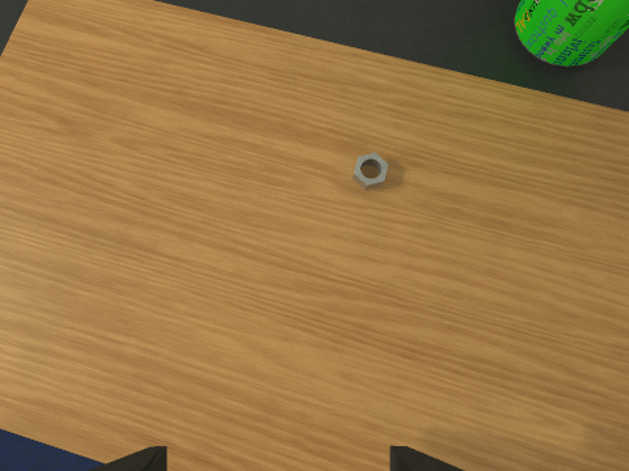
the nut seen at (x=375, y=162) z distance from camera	228 mm.
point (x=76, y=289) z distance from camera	218 mm.
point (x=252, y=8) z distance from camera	255 mm.
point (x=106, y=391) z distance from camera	207 mm.
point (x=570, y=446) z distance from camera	203 mm.
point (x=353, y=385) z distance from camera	208 mm.
